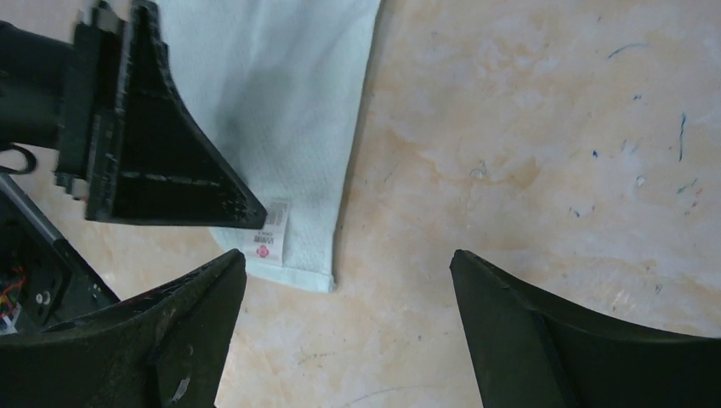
- nearer the camera, the spot at pixel (337, 74) or the spot at pixel (192, 154): spot at pixel (192, 154)
- the spot at pixel (163, 281) depth value (m): 0.328
- range to the spot at pixel (640, 371) (m): 0.053
- distance camera to the spot at pixel (605, 103) (m): 0.201
- true distance the spot at pixel (163, 281) to the spot at pixel (337, 74) (m): 0.237
